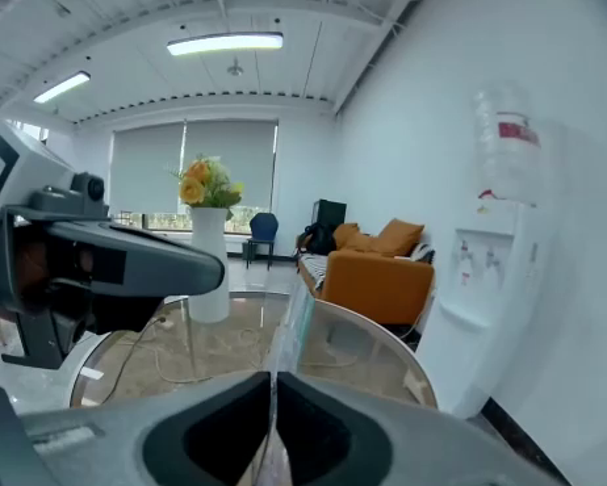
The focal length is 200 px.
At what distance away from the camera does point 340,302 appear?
1115mm

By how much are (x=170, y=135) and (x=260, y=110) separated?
1778 mm

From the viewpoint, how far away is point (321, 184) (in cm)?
358.3

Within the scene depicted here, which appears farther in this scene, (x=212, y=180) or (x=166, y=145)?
(x=166, y=145)

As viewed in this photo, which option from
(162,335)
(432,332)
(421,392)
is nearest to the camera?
(421,392)

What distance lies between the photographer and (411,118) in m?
1.494

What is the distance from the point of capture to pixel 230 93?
3.088m

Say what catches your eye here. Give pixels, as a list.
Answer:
- wrapper (287, 323)

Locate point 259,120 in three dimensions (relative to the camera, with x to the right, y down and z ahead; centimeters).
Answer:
(-75.0, -230.5, 340.3)

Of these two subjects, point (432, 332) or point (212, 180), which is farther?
point (432, 332)

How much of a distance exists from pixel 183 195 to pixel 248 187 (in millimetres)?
3487

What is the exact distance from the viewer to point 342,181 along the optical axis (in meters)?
3.229

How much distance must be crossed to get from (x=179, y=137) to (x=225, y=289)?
4108mm

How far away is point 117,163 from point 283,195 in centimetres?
350.1

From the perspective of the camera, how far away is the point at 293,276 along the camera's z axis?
278.5 cm

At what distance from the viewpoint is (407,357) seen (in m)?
0.344

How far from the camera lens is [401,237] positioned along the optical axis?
137.0cm

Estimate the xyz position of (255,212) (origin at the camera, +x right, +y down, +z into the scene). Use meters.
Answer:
(-0.874, -0.584, 3.603)
